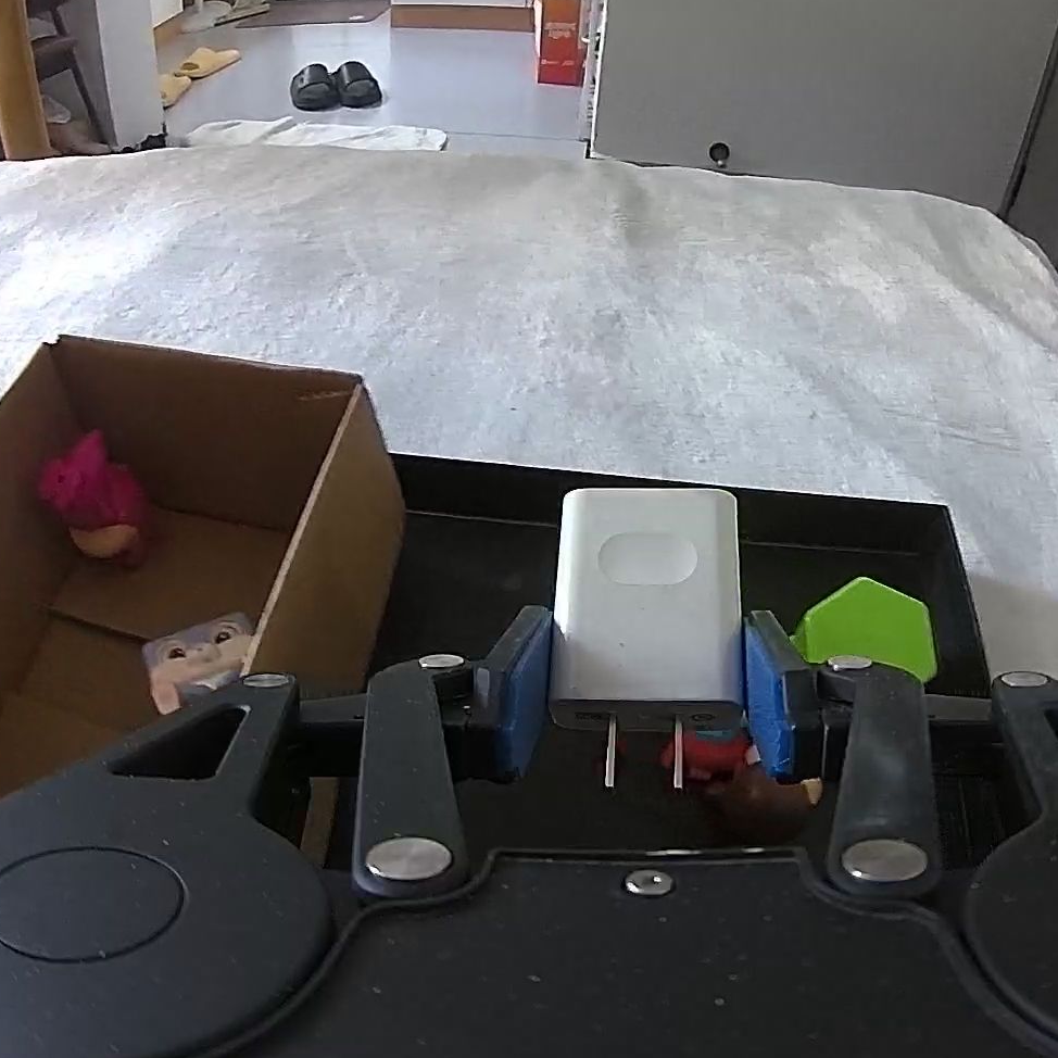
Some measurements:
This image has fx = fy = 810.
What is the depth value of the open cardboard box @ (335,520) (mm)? about 240 mm
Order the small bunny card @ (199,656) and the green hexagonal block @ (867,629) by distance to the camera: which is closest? the small bunny card
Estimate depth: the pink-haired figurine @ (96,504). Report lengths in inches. about 10.0 in
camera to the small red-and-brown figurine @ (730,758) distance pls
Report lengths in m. about 0.269 m
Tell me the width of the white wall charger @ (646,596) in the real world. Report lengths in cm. about 3.1 cm
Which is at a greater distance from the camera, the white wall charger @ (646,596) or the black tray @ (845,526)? the black tray
